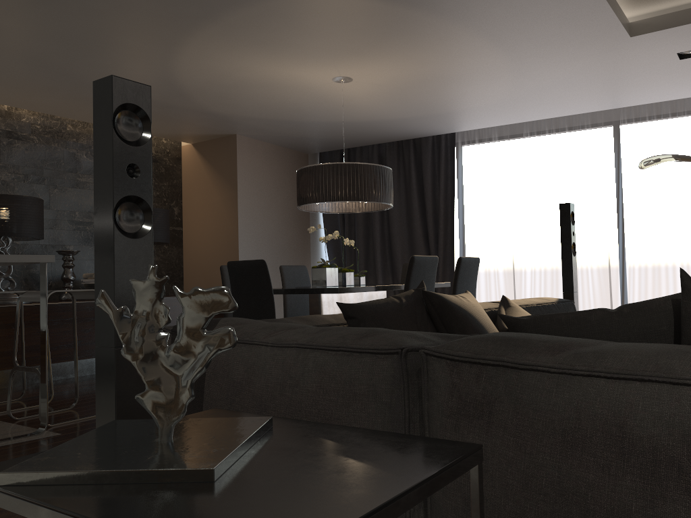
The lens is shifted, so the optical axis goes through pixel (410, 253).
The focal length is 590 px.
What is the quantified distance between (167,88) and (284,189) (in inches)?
97.6

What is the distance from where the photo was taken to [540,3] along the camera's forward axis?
12.1 feet

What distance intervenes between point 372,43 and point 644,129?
11.7 ft

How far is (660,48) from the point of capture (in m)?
4.51

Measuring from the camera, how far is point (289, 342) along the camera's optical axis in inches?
58.7

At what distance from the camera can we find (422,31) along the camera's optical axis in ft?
13.4

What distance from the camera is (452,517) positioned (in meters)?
1.07

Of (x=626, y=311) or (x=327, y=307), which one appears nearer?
(x=626, y=311)

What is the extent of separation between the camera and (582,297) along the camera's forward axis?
22.0 feet

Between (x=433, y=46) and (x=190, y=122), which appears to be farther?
(x=190, y=122)

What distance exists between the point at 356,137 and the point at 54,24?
3684 millimetres

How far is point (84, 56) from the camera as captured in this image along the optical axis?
14.3 ft

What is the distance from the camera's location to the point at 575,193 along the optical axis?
268 inches

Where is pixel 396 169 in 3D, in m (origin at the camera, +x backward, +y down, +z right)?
(-7.60, -1.07, -0.18)

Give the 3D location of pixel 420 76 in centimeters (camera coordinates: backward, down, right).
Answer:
(-499, -148, 9)

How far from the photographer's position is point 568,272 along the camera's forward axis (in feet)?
12.6

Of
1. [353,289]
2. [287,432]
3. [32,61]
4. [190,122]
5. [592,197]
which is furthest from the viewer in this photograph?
[592,197]

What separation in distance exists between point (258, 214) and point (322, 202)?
8.75 ft

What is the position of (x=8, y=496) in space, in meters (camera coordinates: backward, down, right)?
(-0.75, 0.31, -0.51)

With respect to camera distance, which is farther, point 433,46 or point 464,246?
point 464,246

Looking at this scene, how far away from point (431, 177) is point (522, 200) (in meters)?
1.16

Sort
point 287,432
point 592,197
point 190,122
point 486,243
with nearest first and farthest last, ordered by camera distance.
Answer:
1. point 287,432
2. point 190,122
3. point 592,197
4. point 486,243

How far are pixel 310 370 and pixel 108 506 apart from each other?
27.3 inches
